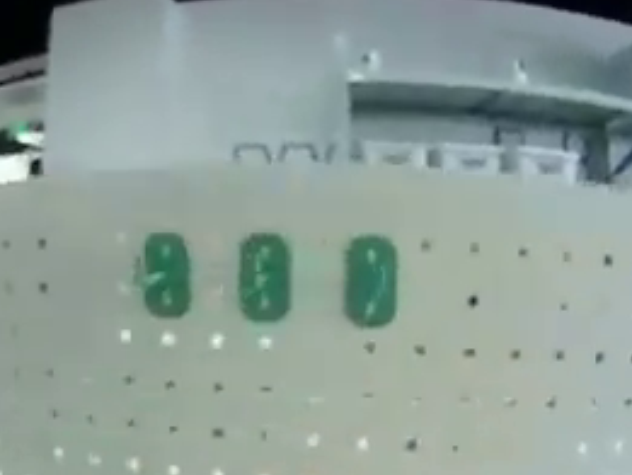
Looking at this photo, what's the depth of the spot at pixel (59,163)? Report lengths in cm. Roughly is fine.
261 centimeters.

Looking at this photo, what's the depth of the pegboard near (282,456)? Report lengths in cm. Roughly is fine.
25 centimeters.

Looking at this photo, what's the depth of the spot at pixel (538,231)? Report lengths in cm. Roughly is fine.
25 centimeters.

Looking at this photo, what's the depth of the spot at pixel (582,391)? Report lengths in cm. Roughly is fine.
24 centimeters.

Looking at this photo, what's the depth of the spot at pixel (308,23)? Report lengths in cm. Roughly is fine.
277 centimeters.

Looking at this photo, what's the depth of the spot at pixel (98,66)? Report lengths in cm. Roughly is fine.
263 centimeters.

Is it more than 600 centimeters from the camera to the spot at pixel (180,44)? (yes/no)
No.

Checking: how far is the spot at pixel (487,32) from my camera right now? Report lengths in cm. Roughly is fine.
Around 269 centimeters.

